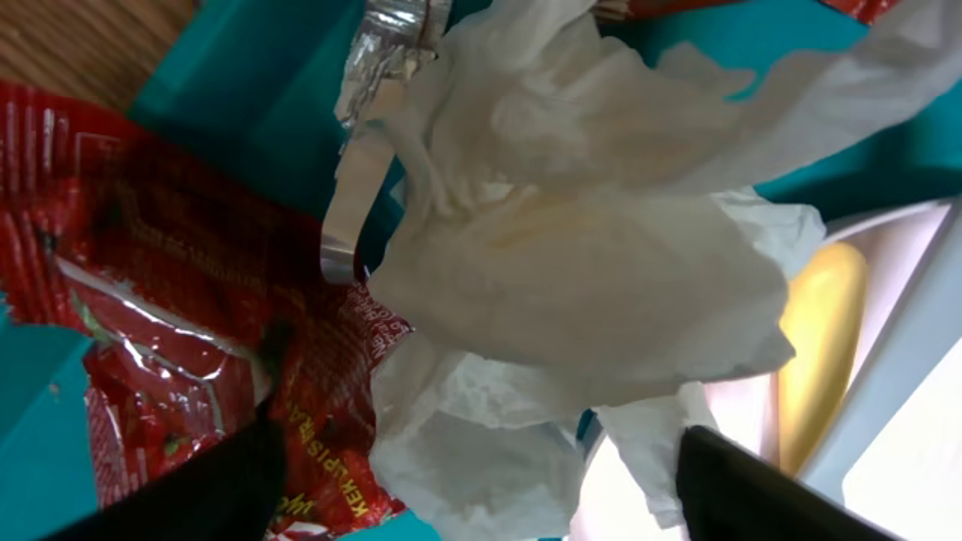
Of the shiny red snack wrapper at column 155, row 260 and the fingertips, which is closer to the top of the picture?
the shiny red snack wrapper at column 155, row 260
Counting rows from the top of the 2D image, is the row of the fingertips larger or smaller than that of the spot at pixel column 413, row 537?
smaller
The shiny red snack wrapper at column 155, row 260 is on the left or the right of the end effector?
left
